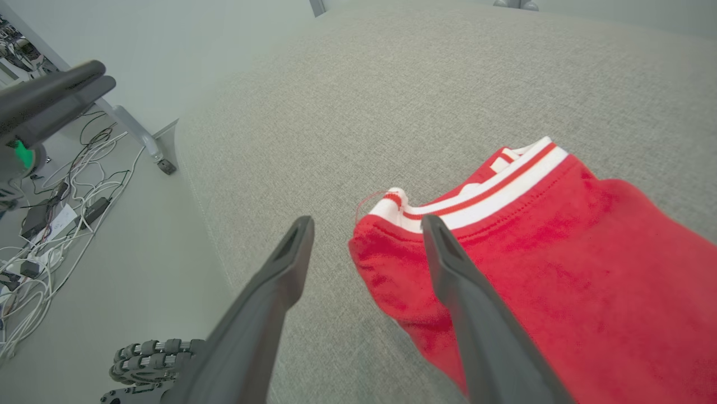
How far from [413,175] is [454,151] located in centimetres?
3.6

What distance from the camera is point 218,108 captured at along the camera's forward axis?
0.432 metres

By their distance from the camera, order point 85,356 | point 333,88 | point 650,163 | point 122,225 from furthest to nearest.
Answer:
point 122,225
point 85,356
point 333,88
point 650,163

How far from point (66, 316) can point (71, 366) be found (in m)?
0.145

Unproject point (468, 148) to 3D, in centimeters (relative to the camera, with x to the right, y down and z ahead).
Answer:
(8.1, -3.9, 20.5)

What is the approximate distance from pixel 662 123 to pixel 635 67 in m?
0.073

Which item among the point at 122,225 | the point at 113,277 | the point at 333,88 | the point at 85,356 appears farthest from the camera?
the point at 122,225

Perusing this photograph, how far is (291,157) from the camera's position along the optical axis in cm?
27.9

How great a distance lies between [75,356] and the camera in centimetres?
54.9

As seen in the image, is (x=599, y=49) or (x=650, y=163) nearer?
(x=650, y=163)

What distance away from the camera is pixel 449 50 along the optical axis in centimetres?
29.5

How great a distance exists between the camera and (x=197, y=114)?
46.6cm

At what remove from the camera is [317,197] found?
9.31 inches

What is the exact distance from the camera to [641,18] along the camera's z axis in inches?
17.45

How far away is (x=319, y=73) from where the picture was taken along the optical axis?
14.12 inches

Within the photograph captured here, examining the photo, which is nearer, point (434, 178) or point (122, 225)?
point (434, 178)

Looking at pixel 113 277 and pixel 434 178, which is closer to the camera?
pixel 434 178

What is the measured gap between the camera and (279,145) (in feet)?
0.983

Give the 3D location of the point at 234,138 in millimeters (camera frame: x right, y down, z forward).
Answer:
(-160, -80, 354)

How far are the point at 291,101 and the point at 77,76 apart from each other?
201 millimetres

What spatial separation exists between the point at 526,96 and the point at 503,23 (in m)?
0.157

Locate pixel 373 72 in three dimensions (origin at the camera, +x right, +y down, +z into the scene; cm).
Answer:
(1.6, -14.6, 31.4)

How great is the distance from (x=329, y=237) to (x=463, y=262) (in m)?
0.138
